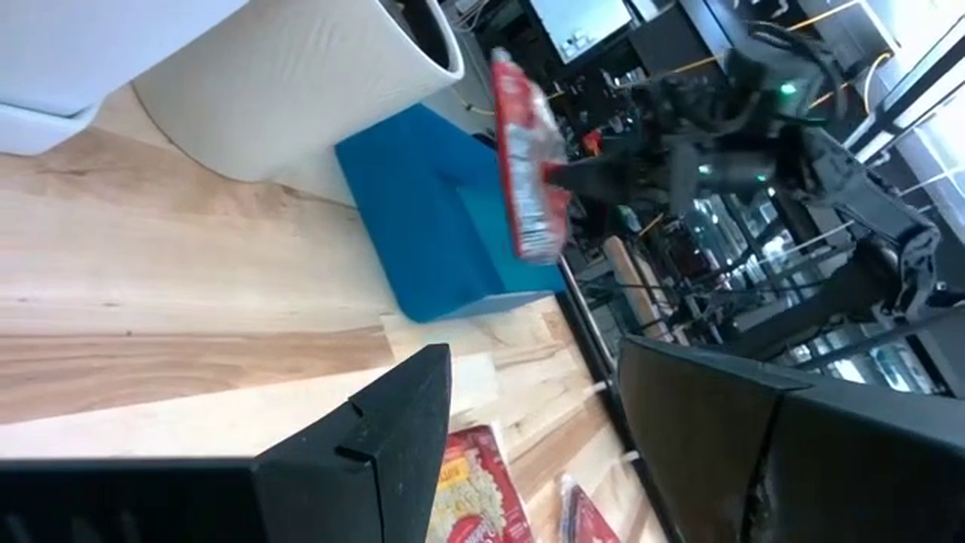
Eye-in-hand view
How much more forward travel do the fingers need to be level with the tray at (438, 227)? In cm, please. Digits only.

23.9

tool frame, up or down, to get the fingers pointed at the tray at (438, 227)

down

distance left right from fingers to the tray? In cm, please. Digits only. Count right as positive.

-4.5

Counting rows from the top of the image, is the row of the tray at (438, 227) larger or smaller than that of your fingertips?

Smaller

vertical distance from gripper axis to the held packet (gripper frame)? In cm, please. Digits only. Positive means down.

-1.4

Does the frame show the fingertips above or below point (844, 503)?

Above

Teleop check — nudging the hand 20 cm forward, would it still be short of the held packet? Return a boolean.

True

